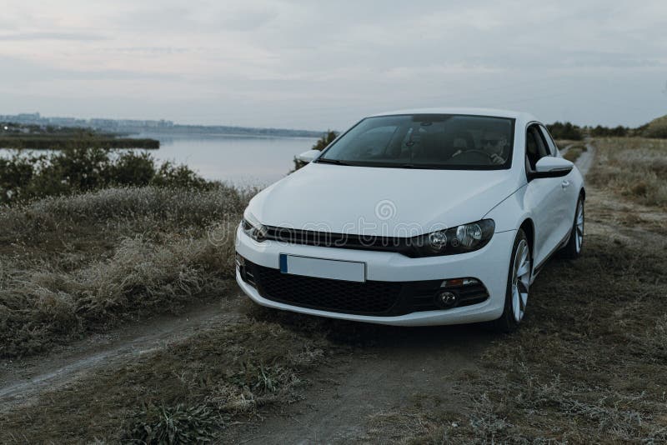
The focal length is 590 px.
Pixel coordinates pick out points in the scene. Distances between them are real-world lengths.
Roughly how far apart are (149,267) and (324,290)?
1.90m

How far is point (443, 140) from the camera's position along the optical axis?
4676 mm

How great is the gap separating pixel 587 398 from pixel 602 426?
0.30 m

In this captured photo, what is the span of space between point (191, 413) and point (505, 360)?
1.85m

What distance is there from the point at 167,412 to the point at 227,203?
218 inches

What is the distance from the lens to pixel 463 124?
485cm

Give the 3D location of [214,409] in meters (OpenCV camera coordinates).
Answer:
(-0.58, 0.92, 2.87)

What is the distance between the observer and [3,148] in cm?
1075

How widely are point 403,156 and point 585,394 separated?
2.24m

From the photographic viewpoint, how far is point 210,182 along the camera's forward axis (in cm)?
1045

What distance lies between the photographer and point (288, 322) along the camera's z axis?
398 cm

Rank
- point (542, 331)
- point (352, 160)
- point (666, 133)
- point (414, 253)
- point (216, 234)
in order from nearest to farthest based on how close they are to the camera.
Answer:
point (414, 253) → point (542, 331) → point (352, 160) → point (216, 234) → point (666, 133)

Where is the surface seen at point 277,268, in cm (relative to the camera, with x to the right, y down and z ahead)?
(-35, 28, 360)

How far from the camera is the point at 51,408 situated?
9.44 feet

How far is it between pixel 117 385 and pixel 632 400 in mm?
2681

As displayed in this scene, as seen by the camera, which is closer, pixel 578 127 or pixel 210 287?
pixel 210 287

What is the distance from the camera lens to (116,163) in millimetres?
10289

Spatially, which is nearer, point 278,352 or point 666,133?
point 278,352

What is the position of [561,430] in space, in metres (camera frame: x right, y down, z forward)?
(1.06, 0.96, 2.71)

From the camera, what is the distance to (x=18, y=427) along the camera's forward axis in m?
2.71

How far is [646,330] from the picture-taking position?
4.02 m

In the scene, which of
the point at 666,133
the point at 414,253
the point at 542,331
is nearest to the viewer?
the point at 414,253
